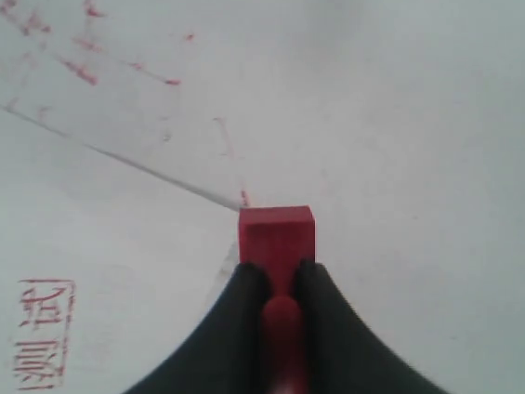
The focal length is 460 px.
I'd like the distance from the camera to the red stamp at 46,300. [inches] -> 6.8
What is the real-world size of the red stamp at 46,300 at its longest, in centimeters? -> 4.1
